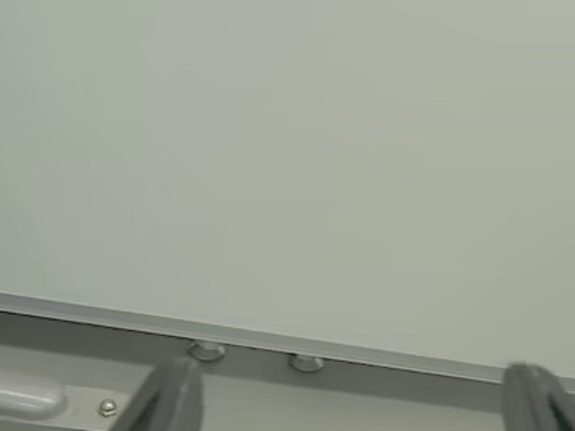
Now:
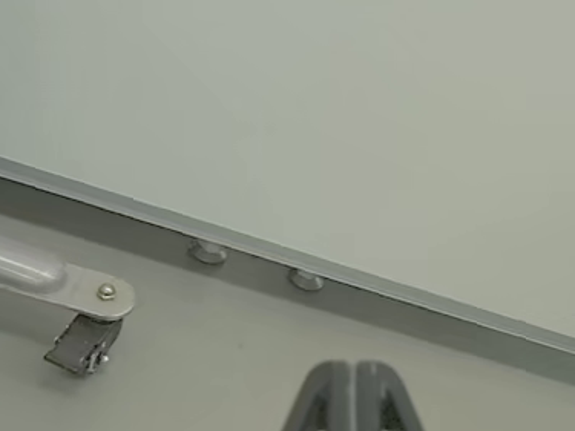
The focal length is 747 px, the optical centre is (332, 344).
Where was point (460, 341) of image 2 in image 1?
[467, 398]
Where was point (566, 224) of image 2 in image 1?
[548, 271]
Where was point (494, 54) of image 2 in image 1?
[447, 124]
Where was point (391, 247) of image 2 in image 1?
[381, 319]
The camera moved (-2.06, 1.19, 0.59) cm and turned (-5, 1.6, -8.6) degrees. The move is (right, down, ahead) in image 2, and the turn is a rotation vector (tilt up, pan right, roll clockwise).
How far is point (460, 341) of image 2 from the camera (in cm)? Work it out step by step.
Same point in image 1: (467, 398)
Lens distortion: small
Without the rotation = (467, 398) rotated by (5, -1.6, 8.6) degrees = (441, 351)
Shift in x = 441 - 460 = -19 px
Pixels from centre = 441 - 332 = 109 px
Depth = (focal length * move right - pixels from centre * move ahead) / shift = (747 * (-2.06) - 109 * 0.59) / (-19) = (-1538.82 - 64.31) / (-19) = -1603.13 / (-19) = 84.4 cm
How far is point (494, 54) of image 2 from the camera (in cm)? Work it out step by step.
Same point in image 1: (447, 124)
Lens distortion: small
Without the rotation = (447, 124) rotated by (5, -1.6, 8.6) degrees = (466, 71)
Shift in x = 466 - 494 = -28 px
Pixels from centre = 466 - 332 = 134 px
Depth = (focal length * move right - pixels from centre * move ahead) / shift = (747 * (-2.06) - 134 * 0.59) / (-28) = (-1538.82 - 79.06) / (-28) = -1617.88 / (-28) = 57.8 cm
